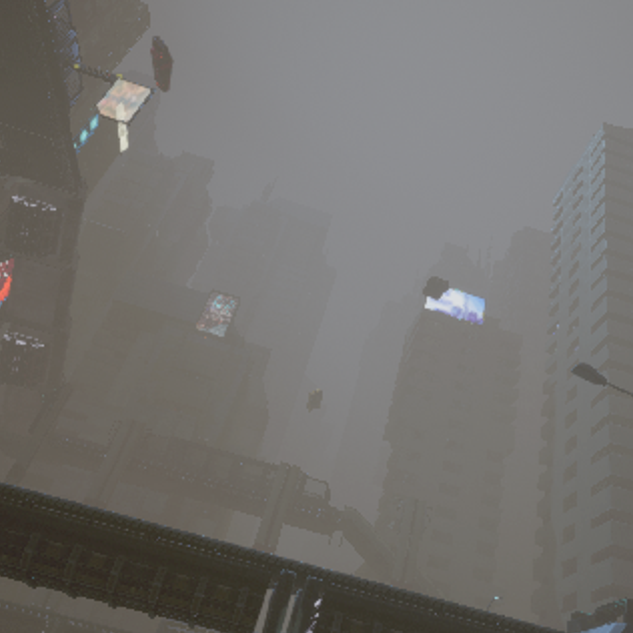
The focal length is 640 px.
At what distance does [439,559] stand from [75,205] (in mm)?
59537

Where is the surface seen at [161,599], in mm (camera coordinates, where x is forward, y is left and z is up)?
(22714, 4537, -8567)

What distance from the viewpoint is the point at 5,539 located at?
74.7ft

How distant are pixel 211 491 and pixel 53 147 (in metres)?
38.4

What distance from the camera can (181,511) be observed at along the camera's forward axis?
82.6m

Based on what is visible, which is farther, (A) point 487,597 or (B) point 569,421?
(A) point 487,597

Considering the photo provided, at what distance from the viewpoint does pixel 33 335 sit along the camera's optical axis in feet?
214

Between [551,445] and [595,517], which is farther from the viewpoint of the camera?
[551,445]

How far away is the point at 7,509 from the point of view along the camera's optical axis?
75.3 ft

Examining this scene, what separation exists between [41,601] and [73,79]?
5198 cm

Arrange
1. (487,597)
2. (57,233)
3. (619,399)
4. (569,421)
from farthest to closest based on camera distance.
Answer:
1. (487,597)
2. (569,421)
3. (619,399)
4. (57,233)

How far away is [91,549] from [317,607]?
24.8 feet

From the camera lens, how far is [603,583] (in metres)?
54.6

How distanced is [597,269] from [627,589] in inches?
1349

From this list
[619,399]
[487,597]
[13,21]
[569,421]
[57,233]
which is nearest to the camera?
[13,21]

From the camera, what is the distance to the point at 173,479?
72.3 m

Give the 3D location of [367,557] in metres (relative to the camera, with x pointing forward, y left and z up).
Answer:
(73.36, -6.26, -25.11)

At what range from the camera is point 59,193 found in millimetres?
56591

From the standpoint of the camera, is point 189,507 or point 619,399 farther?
point 189,507

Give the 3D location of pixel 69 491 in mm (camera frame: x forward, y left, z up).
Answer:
(85195, 27922, -19454)

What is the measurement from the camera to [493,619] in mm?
23009

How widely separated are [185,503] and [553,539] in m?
42.5

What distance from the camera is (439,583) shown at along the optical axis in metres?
81.0
